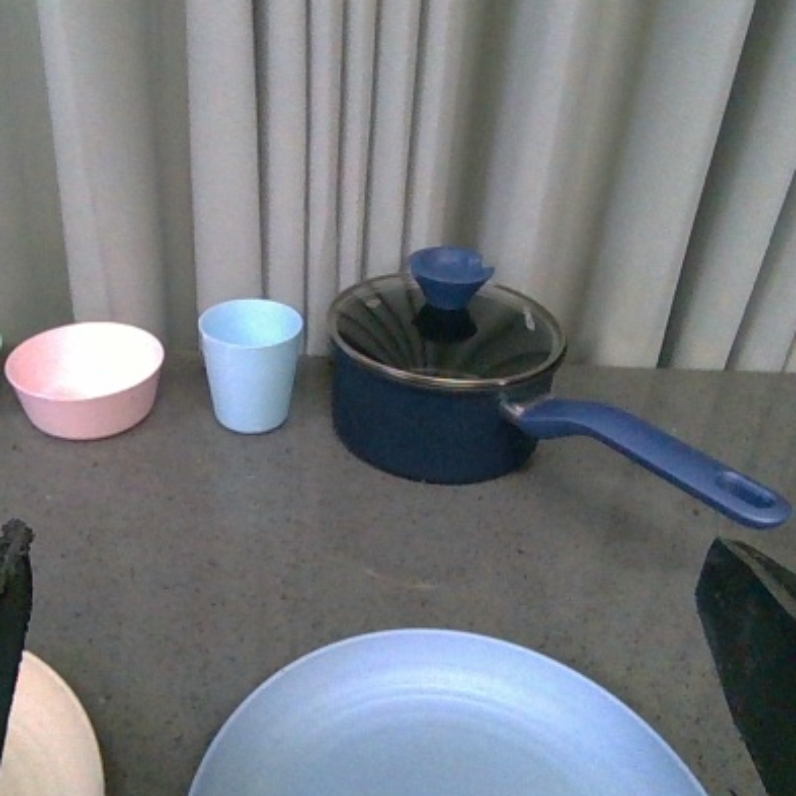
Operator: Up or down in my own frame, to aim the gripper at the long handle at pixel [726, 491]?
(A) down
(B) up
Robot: A
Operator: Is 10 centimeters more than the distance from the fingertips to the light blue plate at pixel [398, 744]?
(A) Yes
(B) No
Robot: B
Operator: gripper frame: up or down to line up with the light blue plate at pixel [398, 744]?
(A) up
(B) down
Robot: B
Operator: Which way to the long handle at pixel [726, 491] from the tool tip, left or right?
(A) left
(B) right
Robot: B
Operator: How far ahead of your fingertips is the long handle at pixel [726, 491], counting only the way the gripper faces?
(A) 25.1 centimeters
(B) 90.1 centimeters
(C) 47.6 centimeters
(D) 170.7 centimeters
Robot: A
